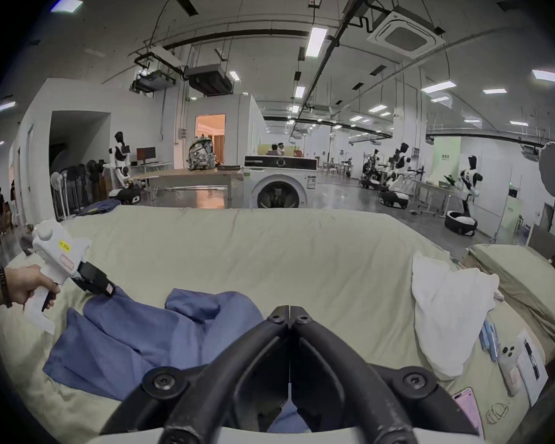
Of the surface at (317, 143) and the surface at (360, 280), the one nearer the lens is the surface at (360, 280).
In camera coordinates, the surface at (384, 125) has a depth of 6.31 metres.
Measured from the camera, the surface at (434, 255) is 0.49 metres away.
Looking at the surface at (343, 244) and the surface at (140, 217), what sits nearer the lens is the surface at (343, 244).
Seen from the camera, the surface at (231, 90) lies at a depth of 5.20 metres.
